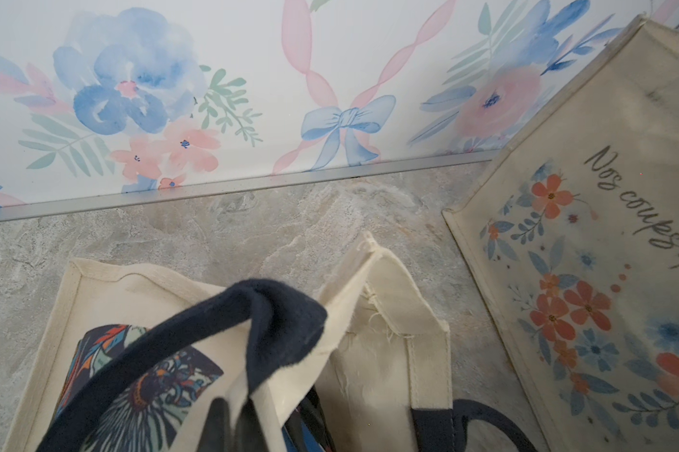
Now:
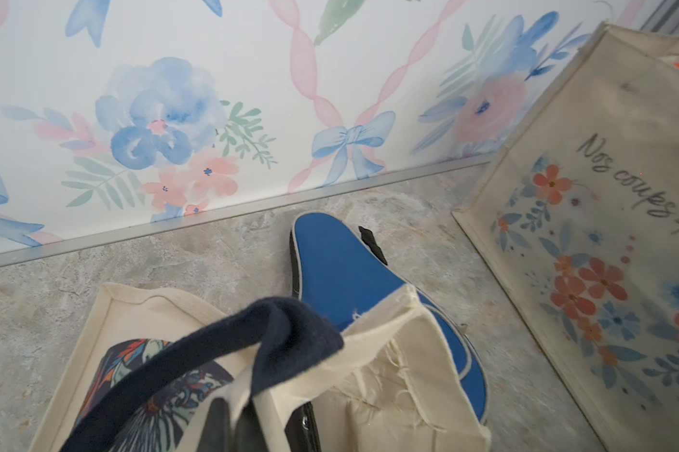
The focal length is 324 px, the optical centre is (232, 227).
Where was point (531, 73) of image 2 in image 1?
[549, 68]
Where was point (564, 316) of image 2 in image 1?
[541, 336]
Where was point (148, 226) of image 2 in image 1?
[118, 197]
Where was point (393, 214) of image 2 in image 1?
[381, 208]
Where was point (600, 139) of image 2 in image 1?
[612, 152]
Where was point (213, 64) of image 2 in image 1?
[192, 22]
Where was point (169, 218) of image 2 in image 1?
[141, 190]
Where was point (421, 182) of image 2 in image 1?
[415, 176]
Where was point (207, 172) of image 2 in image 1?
[184, 144]
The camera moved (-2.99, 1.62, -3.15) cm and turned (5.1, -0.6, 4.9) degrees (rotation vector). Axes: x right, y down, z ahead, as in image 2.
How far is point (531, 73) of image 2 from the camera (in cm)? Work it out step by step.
In image 1: (549, 68)
Lens distortion: small, but non-square pixels can throw off triangulation
Depth ≈ 53.2 cm
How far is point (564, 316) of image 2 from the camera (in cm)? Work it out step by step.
In image 1: (541, 336)
Lens distortion: small, but non-square pixels can throw off triangulation
Depth ≈ 35.9 cm
